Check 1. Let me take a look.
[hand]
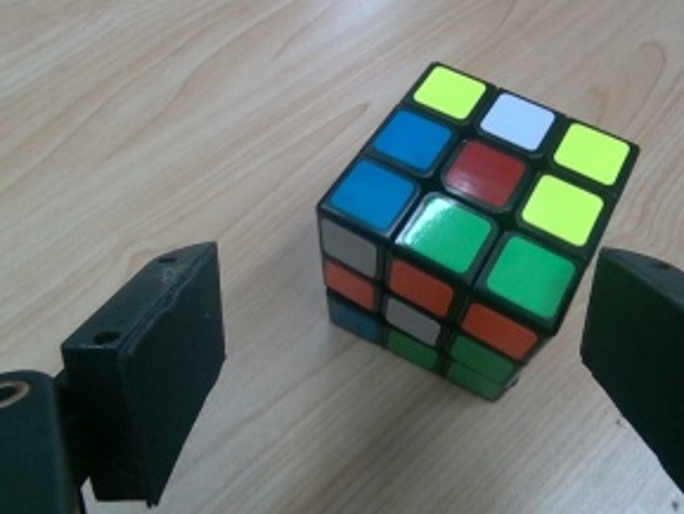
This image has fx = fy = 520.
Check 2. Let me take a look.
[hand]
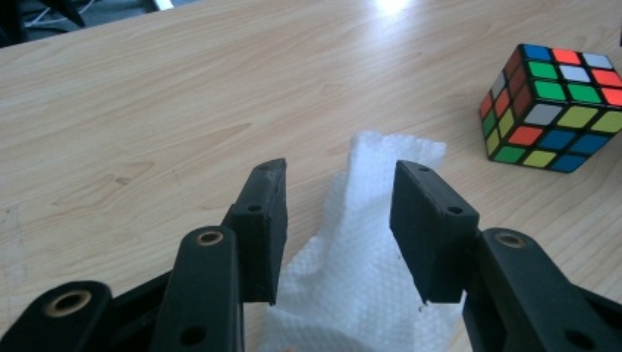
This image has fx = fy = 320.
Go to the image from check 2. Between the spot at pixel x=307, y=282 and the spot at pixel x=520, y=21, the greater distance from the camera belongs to the spot at pixel x=520, y=21.
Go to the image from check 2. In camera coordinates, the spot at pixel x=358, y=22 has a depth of 0.32 m.
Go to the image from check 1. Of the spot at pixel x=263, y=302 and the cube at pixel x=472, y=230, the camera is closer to the cube at pixel x=472, y=230.
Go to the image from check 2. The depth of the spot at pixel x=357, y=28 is 0.32 m.
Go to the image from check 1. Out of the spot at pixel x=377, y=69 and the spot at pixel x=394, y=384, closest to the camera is the spot at pixel x=394, y=384.
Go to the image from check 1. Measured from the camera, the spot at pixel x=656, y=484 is 0.13 m away.
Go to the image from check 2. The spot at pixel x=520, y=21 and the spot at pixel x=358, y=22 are 0.17 m apart.
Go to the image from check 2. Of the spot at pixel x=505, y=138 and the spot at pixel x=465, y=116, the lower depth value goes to the spot at pixel x=505, y=138.
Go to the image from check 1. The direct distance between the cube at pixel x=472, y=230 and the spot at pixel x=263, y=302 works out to 0.08 m.
